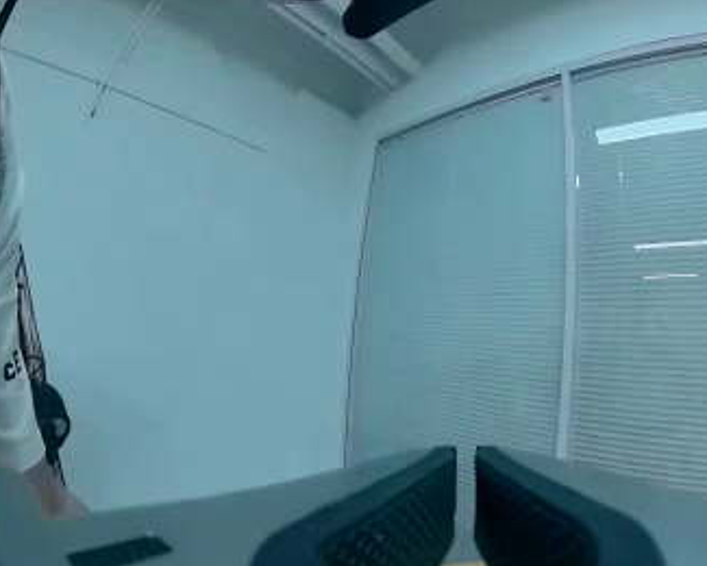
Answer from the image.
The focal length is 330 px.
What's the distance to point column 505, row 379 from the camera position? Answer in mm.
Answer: Roughly 1021 millimetres.
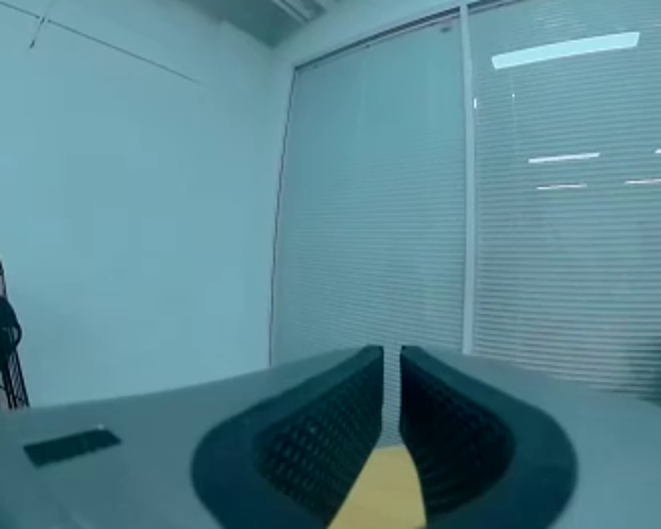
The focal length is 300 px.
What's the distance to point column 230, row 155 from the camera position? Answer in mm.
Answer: Roughly 1652 millimetres.
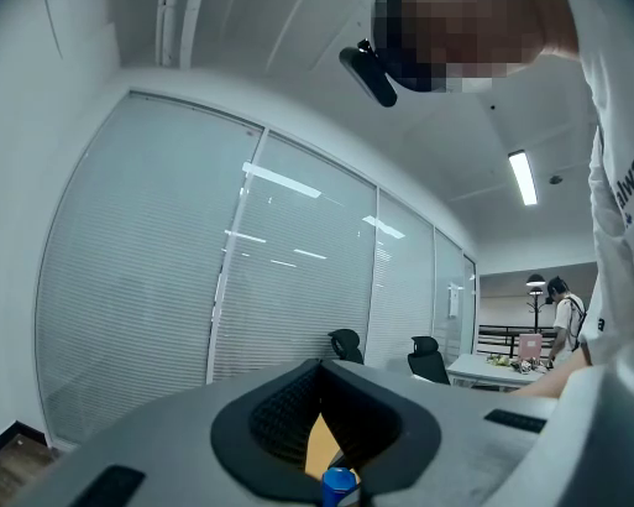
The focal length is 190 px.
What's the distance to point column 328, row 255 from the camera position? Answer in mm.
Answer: Roughly 1298 millimetres.
